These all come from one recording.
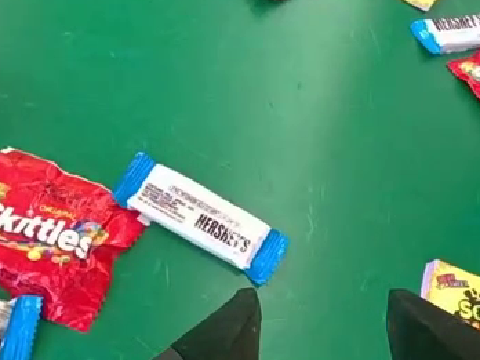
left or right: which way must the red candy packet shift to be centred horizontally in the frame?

right

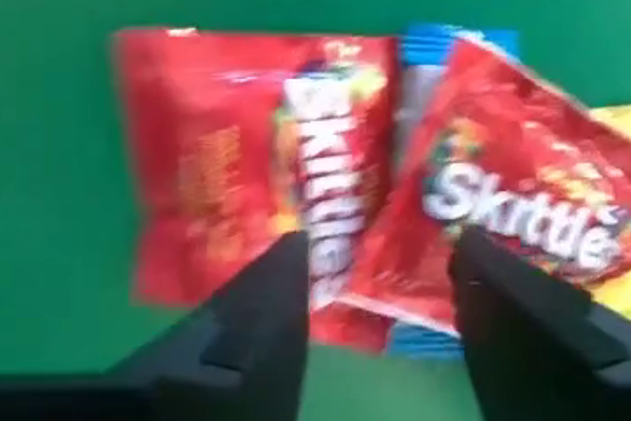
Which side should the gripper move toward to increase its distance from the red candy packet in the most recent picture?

left

